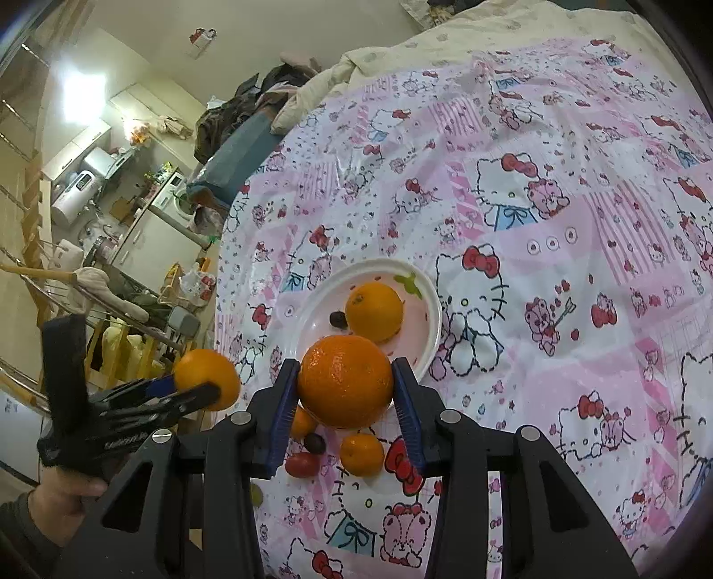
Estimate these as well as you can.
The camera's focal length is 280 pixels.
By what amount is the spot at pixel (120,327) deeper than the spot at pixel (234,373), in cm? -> 120.3 cm
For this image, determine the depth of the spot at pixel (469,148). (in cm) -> 34.4 cm
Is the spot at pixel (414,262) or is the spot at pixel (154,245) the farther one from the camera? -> The spot at pixel (154,245)
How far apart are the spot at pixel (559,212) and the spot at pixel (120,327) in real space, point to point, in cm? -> 217.3 cm
